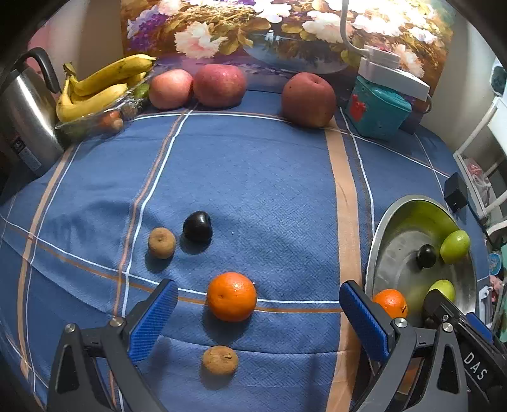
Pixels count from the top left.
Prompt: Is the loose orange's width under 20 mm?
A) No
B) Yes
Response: A

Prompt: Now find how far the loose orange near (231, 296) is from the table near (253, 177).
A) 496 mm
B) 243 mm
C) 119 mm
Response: C

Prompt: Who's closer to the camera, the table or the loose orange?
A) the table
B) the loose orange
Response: B

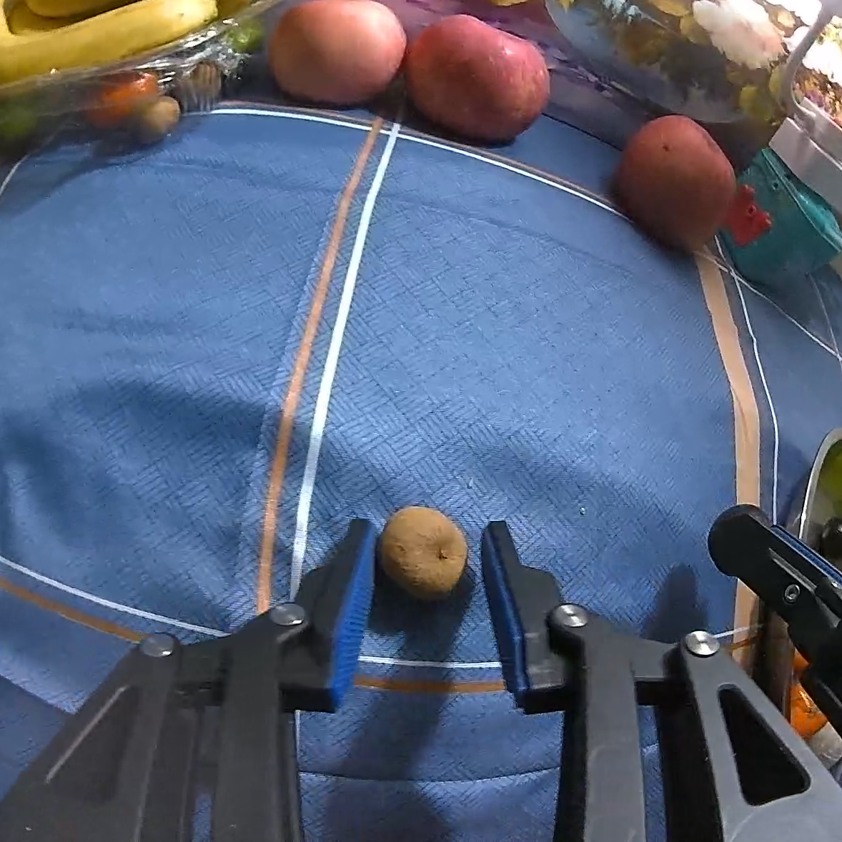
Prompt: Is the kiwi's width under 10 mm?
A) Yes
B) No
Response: B

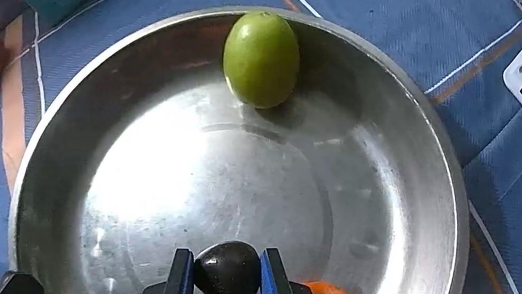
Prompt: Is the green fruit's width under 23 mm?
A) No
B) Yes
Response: A

